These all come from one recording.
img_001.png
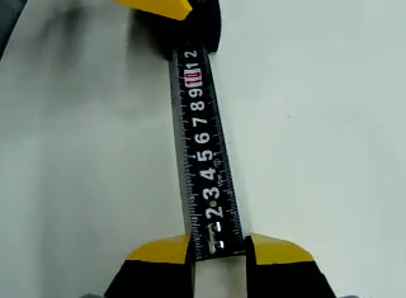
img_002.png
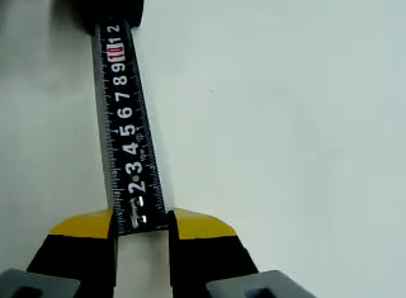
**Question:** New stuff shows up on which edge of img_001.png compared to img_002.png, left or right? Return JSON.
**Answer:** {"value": "left"}

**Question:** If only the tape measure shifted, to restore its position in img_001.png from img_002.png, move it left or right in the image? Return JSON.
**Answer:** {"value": "right"}

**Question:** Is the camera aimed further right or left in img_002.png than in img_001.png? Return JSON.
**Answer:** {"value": "right"}

